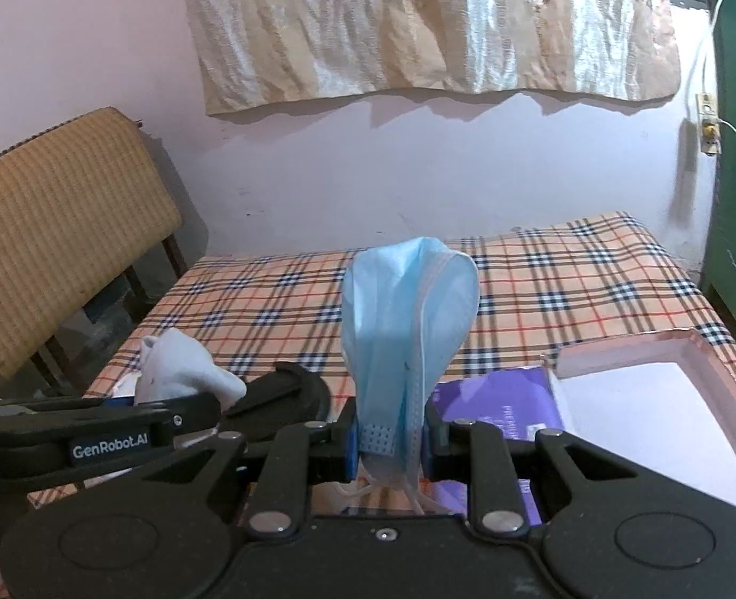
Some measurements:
From the camera's viewpoint, the closer of pixel (529, 378) and pixel (428, 310) is pixel (428, 310).
The camera's distance to pixel (366, 185) is greater than its distance to pixel (663, 456) by 32 inches.
The distance separating pixel (366, 185) and pixel (210, 92) is roughly 21 inches.
The depth of pixel (711, 213) is 33 inches.
